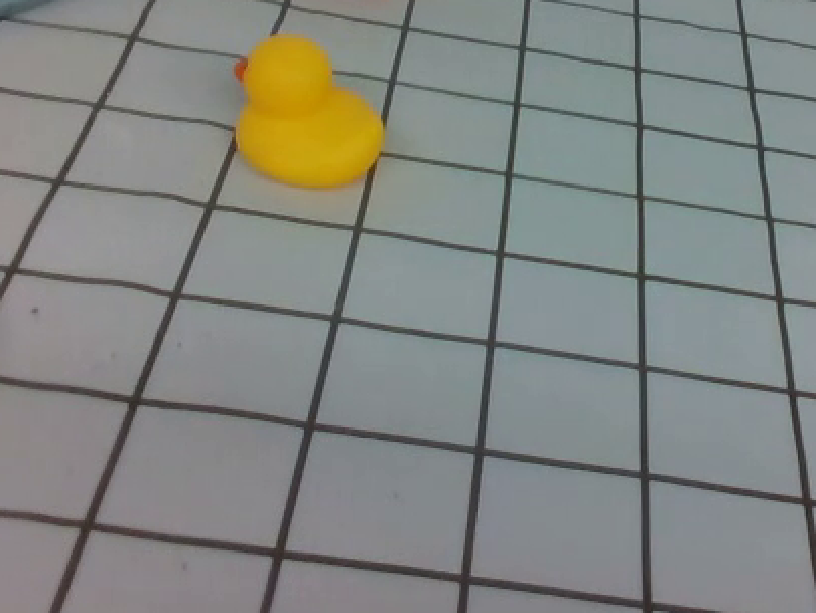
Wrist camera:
the yellow duck at pixel (307, 132) breadth	0.051 m
the yellow duck at pixel (307, 132) distance to camera	0.391 m
